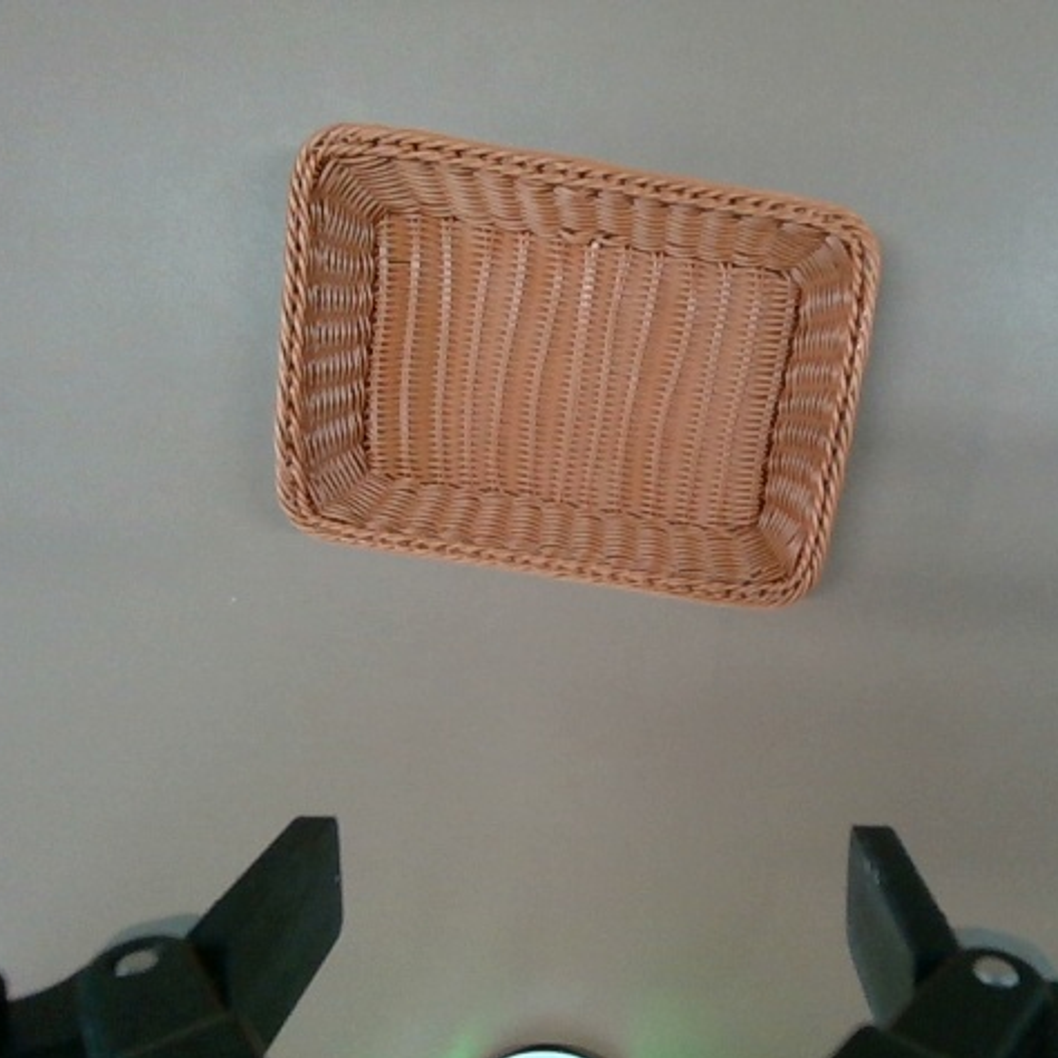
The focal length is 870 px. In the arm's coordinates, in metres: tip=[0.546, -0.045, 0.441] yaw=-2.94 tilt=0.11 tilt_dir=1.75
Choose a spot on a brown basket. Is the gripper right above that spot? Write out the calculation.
Brown basket: pixel (561, 367)
Where the gripper would land: (636, 507)
Offset right in the image: about -0.047 m
Offset up in the image: about 0.095 m
Image right, in the arm's axes = (cos(yaw), sin(yaw)) = (cos(-2.94), sin(-2.94)) = (-0.980, -0.200)
Image up, in the arm's axes = (-sin(yaw), cos(yaw)) = (0.200, -0.980)
Move = offset right * image right + offset up * image up = -0.047 * (-0.980, -0.200) + 0.095 * (0.200, -0.980) = (0.065, -0.084) m
Target = tip + move = (0.546, -0.045) + (0.065, -0.084) = (0.611, -0.129) m
Length of the move = sqrt(0.065^2 + (-0.084)^2) = 0.106 m
Lined up (within 0.02 m)? 0.106 >= 0.02, so no
